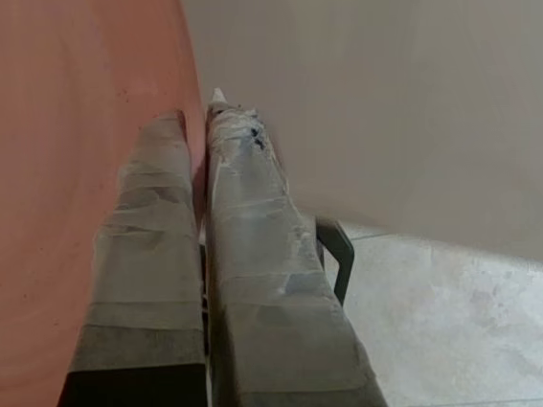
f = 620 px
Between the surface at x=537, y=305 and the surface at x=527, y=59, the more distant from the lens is the surface at x=537, y=305.
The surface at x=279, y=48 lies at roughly nineteen centimetres from the camera.
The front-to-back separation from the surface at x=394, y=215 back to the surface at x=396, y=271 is ninety-two centimetres.
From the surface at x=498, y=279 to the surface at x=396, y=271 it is fifteen centimetres.
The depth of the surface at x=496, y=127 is eighteen centimetres.
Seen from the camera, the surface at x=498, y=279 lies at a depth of one hundred nine centimetres.
